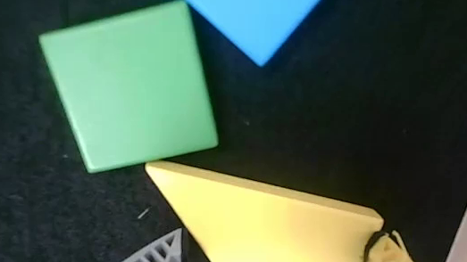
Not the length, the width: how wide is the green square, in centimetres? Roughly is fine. About 4 centimetres.
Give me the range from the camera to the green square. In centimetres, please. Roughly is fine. The camera is 10 centimetres from the green square.
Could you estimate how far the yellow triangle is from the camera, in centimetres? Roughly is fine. That's 12 centimetres.
